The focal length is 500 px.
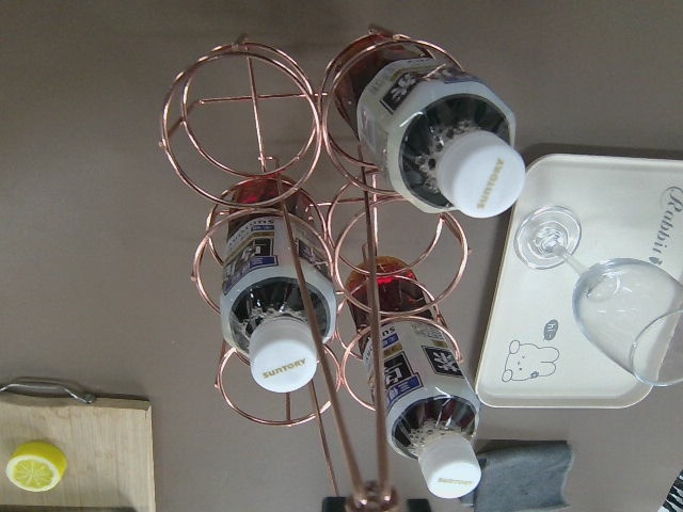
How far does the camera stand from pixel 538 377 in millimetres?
592

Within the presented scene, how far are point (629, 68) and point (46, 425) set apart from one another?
69.6 cm

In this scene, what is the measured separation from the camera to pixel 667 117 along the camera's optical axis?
467mm

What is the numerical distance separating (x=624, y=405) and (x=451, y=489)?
0.46 metres

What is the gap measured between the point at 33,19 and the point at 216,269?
0.26 m

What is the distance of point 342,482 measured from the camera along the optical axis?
645 millimetres

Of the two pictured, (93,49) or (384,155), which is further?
(93,49)

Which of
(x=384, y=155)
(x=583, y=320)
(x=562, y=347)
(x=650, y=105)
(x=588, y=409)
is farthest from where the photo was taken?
(x=588, y=409)

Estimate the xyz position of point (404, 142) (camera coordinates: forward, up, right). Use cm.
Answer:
(24.8, 5.8, 3.1)

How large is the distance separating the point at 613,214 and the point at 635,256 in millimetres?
61

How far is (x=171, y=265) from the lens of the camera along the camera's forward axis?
49.6 cm

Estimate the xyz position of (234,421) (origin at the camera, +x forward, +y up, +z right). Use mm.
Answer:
(590, -194, -128)

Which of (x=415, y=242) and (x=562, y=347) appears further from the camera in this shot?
(x=562, y=347)

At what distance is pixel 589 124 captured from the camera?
1.525 ft

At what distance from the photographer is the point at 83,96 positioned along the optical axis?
16.61 inches

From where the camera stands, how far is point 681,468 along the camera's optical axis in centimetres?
68.2

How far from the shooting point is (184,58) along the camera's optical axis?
41.6 centimetres

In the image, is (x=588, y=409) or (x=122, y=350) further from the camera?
(x=588, y=409)

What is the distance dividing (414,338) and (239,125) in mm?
247

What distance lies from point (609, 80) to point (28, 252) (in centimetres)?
56.9

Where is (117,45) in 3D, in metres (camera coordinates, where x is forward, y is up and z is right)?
(0.407, 0.176, -0.184)

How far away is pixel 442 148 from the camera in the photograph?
0.23m

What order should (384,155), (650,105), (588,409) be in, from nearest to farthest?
(384,155), (650,105), (588,409)
